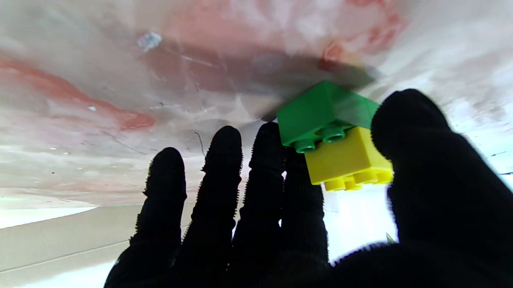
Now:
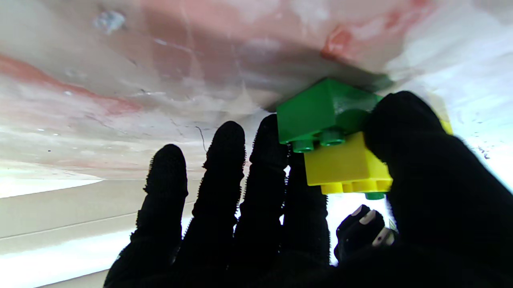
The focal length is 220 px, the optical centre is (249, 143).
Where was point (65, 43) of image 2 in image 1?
[105, 60]
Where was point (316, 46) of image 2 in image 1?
[314, 58]
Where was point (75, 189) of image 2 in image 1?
[67, 218]
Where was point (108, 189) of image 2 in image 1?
[102, 216]
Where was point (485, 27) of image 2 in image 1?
[445, 39]
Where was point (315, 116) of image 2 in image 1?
[316, 118]
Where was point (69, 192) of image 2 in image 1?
[61, 221]
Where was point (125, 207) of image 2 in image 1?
[120, 234]
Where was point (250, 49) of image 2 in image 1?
[260, 62]
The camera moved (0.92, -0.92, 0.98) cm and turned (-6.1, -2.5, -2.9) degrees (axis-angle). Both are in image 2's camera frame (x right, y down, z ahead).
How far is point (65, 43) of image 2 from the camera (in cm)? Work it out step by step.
In image 1: (105, 60)
Lens distortion: small
With the camera's turn undone = (105, 60) rotated by (6.1, 2.5, 2.9) degrees = (117, 28)
Shift in x = 117 - 65 = 52 px
Pixels from centre = 117 - 249 = -132 px
Depth = (focal length * move right - pixels from centre * move ahead) / shift = (220 * 0.92 - (-132) * 0.98) / 52 = (202.4 - (-129.36)) / 52 = 331.76 / 52 = 6.4 cm
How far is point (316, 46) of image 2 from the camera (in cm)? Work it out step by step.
In image 1: (314, 58)
Lens distortion: small
With the camera's turn undone = (314, 58) rotated by (6.1, 2.5, 2.9) degrees = (333, 32)
Shift in x = 333 - 316 = 17 px
Pixels from centre = 333 - 249 = 84 px
Depth = (focal length * move right - pixels from centre * move ahead) / shift = (220 * 0.92 - 84 * 0.98) / 17 = (202.4 - 82.32) / 17 = 120.08 / 17 = 7.1 cm
